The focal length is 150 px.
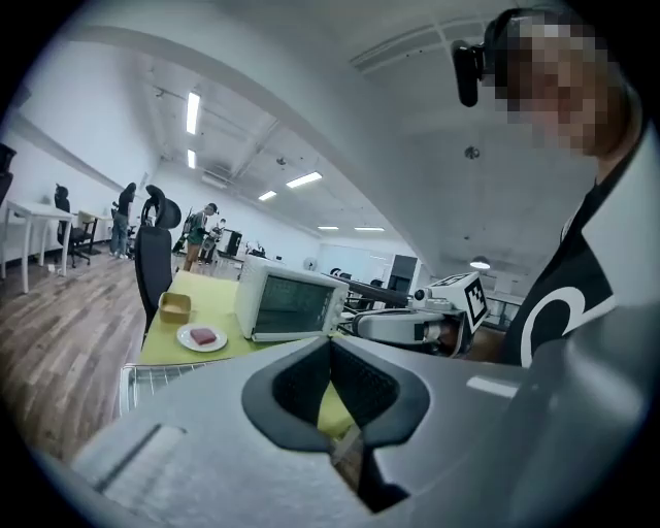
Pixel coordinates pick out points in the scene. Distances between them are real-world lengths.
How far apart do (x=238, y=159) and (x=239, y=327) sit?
4700mm

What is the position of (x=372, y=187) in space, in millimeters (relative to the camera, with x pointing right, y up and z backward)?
(554, 930, -1765)

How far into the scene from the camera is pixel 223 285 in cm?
91.1

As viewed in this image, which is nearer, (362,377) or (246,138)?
(362,377)

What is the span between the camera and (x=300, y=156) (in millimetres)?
3123

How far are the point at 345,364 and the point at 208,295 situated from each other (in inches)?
33.58

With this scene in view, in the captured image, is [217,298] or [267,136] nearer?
[217,298]

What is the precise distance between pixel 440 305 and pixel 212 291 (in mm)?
975

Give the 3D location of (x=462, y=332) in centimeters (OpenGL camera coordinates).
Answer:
(16.1, -8.4, -14.3)

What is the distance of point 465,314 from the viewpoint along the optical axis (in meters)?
0.148

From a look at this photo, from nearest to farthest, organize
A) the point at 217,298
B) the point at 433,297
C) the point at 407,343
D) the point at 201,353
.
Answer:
the point at 407,343 < the point at 433,297 < the point at 201,353 < the point at 217,298

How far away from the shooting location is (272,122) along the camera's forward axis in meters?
2.216

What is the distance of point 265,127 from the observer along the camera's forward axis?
2351mm

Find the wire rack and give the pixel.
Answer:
[150, 377]

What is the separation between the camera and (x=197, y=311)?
1.586ft

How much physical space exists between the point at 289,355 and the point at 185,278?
1.050 metres

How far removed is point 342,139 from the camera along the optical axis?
4.059 ft

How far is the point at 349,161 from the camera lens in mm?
1410
